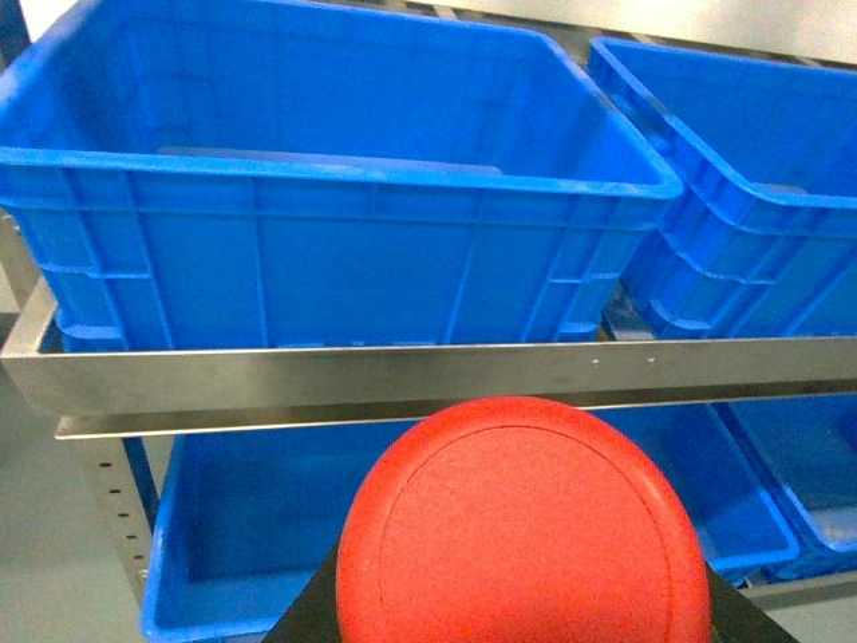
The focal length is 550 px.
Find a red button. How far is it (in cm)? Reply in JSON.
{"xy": [522, 529], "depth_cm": 6.9}
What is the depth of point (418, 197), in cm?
32.3
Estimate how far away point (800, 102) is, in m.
0.649
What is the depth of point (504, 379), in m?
0.455
